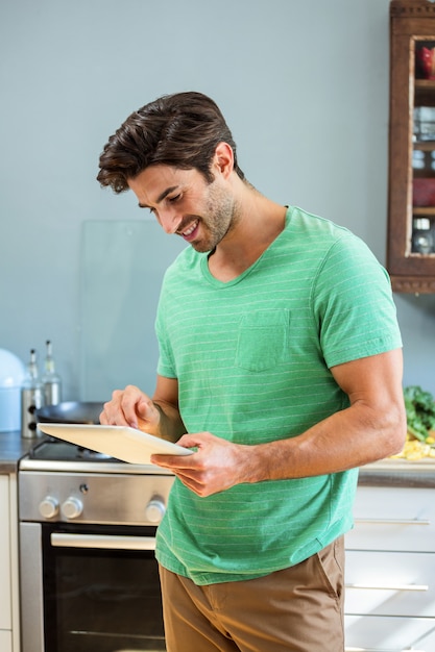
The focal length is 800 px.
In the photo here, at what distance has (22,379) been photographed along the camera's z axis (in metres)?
2.56

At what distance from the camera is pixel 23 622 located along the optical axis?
2.16 metres

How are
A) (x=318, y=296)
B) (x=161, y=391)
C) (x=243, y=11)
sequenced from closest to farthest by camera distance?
(x=318, y=296)
(x=161, y=391)
(x=243, y=11)

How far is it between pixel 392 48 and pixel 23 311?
1472 millimetres

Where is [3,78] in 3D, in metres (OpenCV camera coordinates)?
(-0.73, -0.84, 2.71)

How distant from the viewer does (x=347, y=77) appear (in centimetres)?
260

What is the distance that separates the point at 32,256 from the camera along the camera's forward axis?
108 inches

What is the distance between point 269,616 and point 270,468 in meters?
0.27

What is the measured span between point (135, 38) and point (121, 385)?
1170mm

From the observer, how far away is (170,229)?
130 cm

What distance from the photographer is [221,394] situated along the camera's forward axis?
4.24ft

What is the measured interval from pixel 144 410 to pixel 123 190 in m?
0.38

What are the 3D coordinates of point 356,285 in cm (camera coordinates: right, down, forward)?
(21, -6, 118)

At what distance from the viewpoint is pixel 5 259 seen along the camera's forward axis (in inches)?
109

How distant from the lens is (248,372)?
4.13ft

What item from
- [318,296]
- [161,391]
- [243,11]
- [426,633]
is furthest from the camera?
[243,11]

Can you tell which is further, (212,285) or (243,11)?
(243,11)

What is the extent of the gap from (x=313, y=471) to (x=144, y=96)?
1840 mm

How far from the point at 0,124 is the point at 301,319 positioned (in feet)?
6.12

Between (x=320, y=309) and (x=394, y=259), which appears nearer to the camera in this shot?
(x=320, y=309)

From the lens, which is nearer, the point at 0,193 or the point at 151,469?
the point at 151,469

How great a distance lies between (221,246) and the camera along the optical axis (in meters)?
1.37

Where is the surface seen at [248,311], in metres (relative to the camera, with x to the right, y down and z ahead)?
(0.05, -0.02, 1.27)
